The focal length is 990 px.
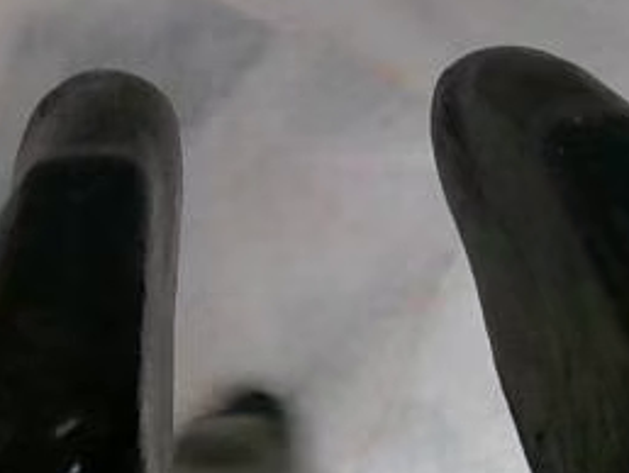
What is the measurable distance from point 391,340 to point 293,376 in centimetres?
6.9

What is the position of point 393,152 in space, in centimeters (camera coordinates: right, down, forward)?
(5.2, -5.7, 67.2)

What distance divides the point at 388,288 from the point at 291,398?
0.319 ft

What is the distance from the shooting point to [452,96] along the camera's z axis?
123mm

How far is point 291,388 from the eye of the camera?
66.9cm

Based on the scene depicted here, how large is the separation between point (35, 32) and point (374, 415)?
0.351m

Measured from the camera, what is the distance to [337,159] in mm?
672

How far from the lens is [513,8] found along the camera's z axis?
0.673 meters

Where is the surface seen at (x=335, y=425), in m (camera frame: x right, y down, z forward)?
(0.011, 0.123, 0.669)

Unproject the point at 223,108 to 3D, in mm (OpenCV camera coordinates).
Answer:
(-64, -88, 673)

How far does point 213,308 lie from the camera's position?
2.193 ft

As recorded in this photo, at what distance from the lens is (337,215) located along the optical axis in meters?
0.671

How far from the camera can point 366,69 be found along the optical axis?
673 millimetres

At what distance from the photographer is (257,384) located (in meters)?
0.669

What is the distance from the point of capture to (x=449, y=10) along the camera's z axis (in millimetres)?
674
